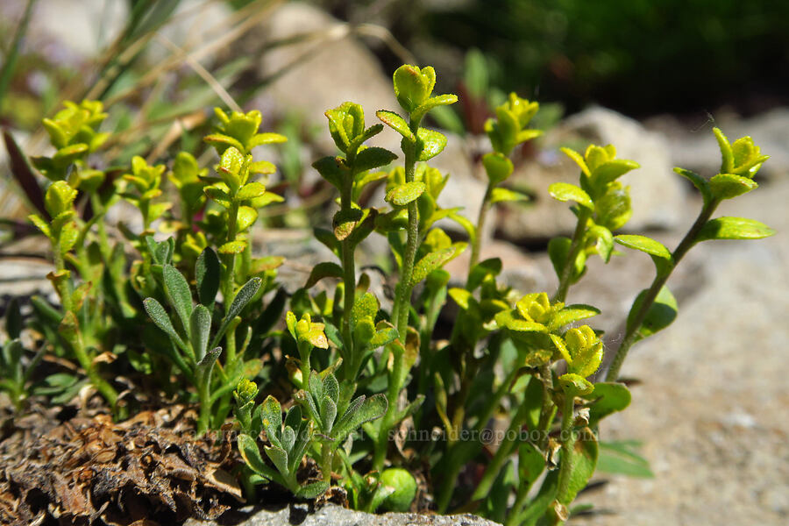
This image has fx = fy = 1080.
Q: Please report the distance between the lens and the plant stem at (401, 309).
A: 255 mm
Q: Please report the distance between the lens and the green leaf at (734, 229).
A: 240 mm
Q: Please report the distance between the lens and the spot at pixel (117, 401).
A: 278 mm
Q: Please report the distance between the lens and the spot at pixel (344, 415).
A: 238 mm
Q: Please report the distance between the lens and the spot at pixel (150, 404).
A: 276 mm
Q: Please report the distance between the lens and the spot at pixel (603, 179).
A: 251 mm
